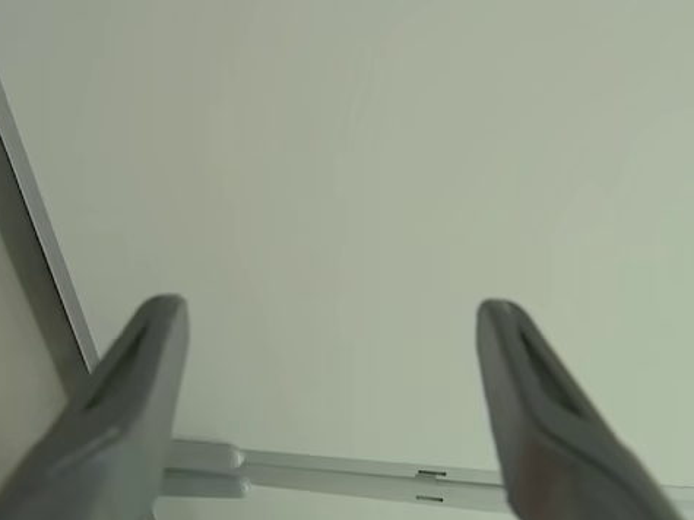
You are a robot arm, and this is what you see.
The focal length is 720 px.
The camera is separated from the spot at (512, 272) by 70 cm.
distance from the spot at (512, 272) to the spot at (151, 225) is roughly 36 cm
The scene depth at the spot at (646, 322) is 72 cm.
The z-distance from the camera to the spot at (653, 270) is 68 cm.
The spot at (656, 307) has a depth from the camera of 70 cm.
Taking depth into account, the spot at (89, 301) and the spot at (646, 322) are 59 cm apart.
The distance from the camera to the spot at (89, 301) comes out to 79 cm.
